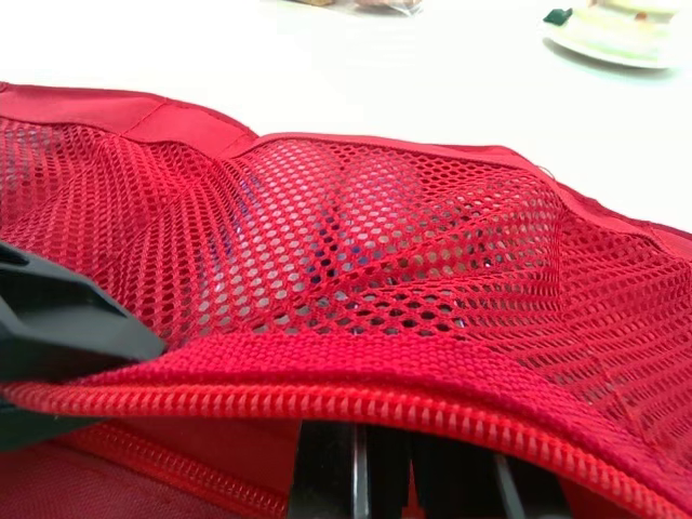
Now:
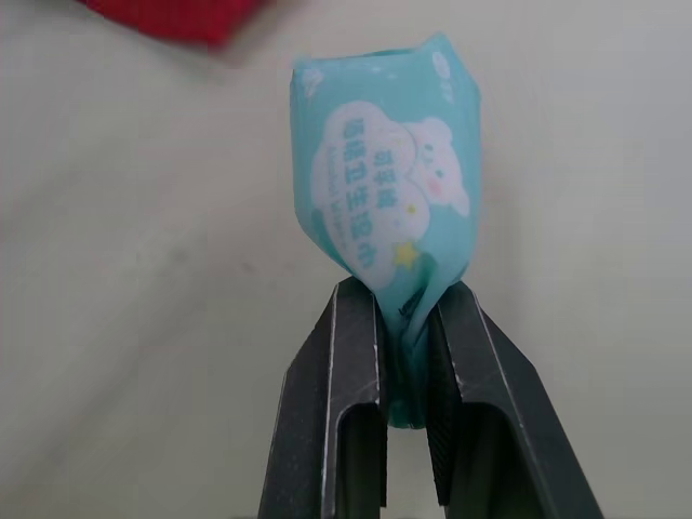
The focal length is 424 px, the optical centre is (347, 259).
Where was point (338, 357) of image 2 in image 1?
moved
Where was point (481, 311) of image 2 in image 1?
on the gripper
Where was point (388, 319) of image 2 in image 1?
moved
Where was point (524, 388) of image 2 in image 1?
on the gripper
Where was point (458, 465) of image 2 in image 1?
on the gripper
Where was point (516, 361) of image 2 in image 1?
on the gripper
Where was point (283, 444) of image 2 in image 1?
on the gripper
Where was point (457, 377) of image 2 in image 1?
on the gripper
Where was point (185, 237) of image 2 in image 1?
out of view
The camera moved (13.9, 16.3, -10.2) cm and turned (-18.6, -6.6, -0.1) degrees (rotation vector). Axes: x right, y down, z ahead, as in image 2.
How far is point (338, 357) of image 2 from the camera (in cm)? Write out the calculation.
Match in image 1: it moved, so can't triangulate
Depth by eye ≈ 6.4 cm
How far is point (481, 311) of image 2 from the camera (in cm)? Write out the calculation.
Match in image 1: it moves with the camera, so can't triangulate
Depth by eye ≈ 7.1 cm
